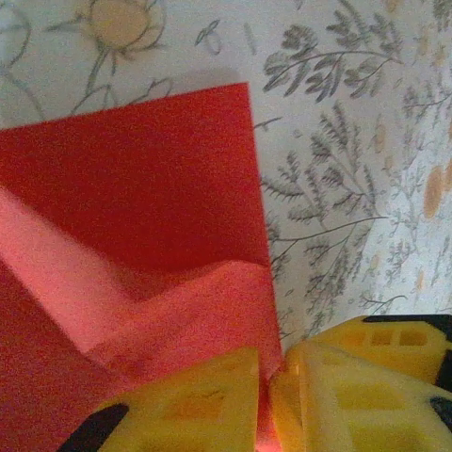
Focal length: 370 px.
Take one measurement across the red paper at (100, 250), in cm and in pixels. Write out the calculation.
Real size ≈ 7.1 cm
Endpoints: (4, 263), (264, 230)
Size in pixels = √((264 - 4)² + (263 - 230)²) = 262 px
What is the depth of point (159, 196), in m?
0.090
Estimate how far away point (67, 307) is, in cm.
7.7
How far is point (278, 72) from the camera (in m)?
0.117
